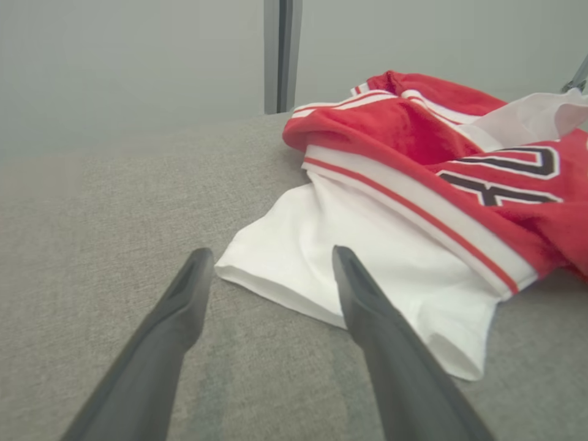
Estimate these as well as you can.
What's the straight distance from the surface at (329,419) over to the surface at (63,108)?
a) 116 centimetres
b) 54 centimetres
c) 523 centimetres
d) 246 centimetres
b) 54 centimetres
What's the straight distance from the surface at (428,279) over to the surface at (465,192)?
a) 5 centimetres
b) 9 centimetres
a) 5 centimetres
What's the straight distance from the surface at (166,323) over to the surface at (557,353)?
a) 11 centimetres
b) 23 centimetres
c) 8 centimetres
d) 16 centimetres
d) 16 centimetres
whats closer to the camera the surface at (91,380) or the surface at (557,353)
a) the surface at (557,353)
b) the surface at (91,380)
b) the surface at (91,380)
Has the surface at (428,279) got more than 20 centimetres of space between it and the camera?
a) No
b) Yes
a) No
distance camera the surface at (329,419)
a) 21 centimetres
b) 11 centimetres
b) 11 centimetres
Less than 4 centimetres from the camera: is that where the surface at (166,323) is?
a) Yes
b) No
b) No
